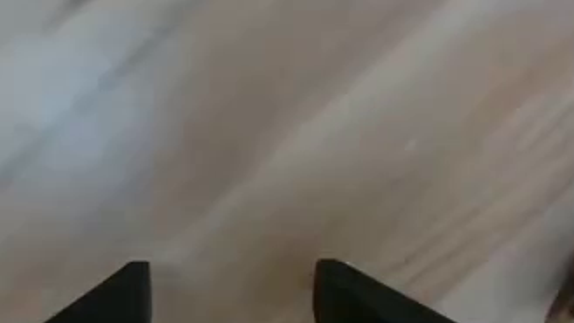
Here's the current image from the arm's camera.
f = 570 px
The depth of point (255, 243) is 114mm.
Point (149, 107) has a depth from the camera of 113mm.
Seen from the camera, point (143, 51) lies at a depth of 114mm.
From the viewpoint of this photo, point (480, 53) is 123mm away.
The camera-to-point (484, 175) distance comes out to 121mm.
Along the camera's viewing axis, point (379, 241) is 117mm out.
